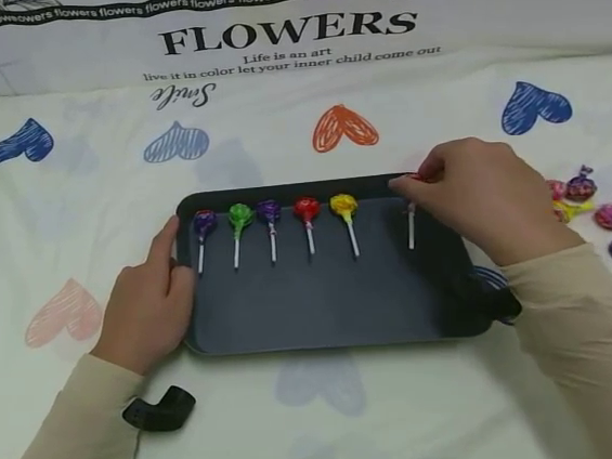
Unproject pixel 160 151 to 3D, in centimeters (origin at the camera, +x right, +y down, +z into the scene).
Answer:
(-17.5, -10.5, 59.8)

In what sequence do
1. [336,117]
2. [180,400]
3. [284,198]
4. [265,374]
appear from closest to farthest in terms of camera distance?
[180,400], [265,374], [284,198], [336,117]

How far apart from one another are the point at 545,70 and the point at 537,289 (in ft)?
1.368

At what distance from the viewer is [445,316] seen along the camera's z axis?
50.1cm

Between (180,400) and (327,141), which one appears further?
(327,141)

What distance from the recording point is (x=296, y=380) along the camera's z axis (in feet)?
1.597

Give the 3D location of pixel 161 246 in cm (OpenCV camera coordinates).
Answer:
(-13.5, 2.0, 47.1)

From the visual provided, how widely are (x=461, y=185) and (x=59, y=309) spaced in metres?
0.393

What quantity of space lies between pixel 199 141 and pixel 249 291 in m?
0.222

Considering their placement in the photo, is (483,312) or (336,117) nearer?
(483,312)

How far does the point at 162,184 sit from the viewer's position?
578mm

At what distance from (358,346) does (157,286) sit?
0.193 meters

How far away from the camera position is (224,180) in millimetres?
592

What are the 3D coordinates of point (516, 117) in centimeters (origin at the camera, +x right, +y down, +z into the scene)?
(23.6, -14.6, 65.3)

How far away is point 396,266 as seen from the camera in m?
0.528

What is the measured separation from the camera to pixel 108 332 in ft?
1.415

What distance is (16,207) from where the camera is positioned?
542mm

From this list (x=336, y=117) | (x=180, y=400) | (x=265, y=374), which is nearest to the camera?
(x=180, y=400)

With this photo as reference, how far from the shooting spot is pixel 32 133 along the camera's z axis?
0.592 metres

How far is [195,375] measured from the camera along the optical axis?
18.86 inches

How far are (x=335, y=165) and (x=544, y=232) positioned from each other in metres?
0.246

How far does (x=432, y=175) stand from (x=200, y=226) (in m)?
0.231

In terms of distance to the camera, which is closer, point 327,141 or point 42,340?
point 42,340
